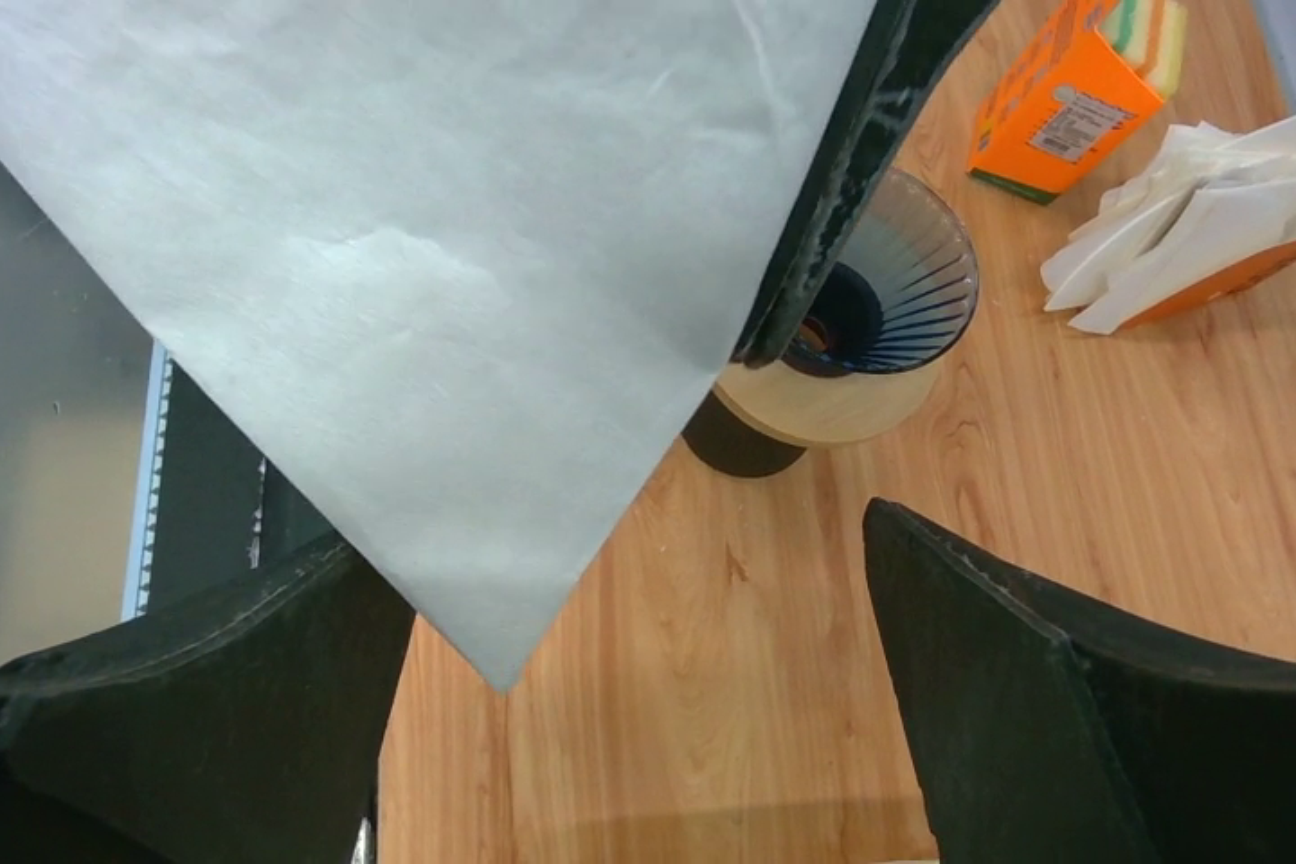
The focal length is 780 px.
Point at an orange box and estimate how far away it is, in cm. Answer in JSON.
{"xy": [1070, 103], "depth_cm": 47.8}
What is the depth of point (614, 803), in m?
0.41
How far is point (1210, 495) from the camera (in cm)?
51.7
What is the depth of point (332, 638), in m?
0.11
